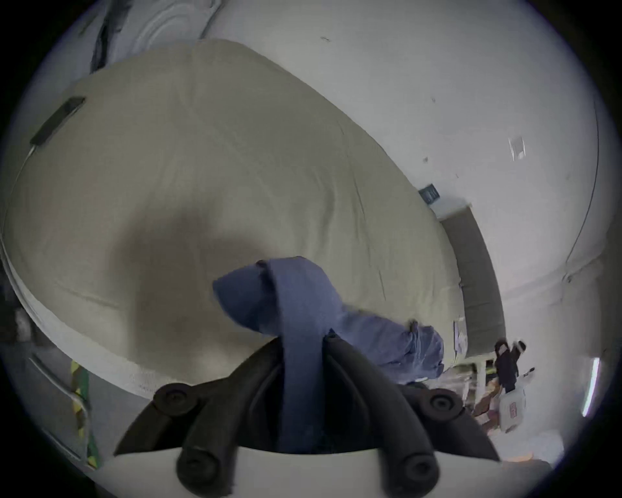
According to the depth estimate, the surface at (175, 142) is 20.3 cm from the camera.
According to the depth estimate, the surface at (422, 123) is 81.1 cm from the camera.
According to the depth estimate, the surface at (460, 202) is 122.0 cm from the camera.
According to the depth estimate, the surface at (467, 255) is 102.2 cm from the camera.
